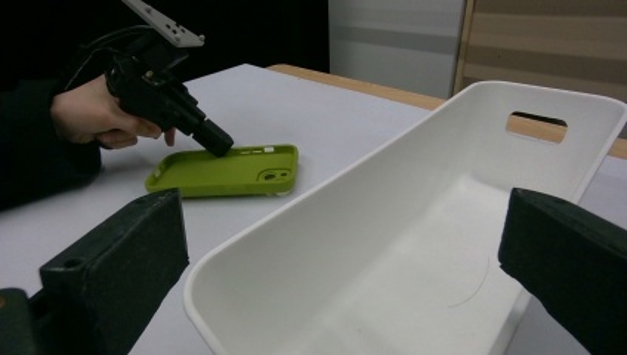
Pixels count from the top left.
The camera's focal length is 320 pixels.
the surface at x=302, y=280 depth (from camera)	0.178 m.
the bin located at x=413, y=184 to the case located at x=215, y=173 straight line	0.205 m.
how much farther the case located at x=215, y=173 is than the bin located at x=413, y=184	0.103 m.
closer one (the surface at x=456, y=76, the surface at x=559, y=231)	The surface at x=559, y=231.
distance camera to the surface at x=539, y=154	0.258 m.
est. distance the surface at x=302, y=280 to the surface at x=559, y=231	0.130 m.
measured depth of the surface at x=468, y=252	0.236 m.
Euclidean the surface at x=568, y=295–the surface at x=468, y=252	0.176 m.
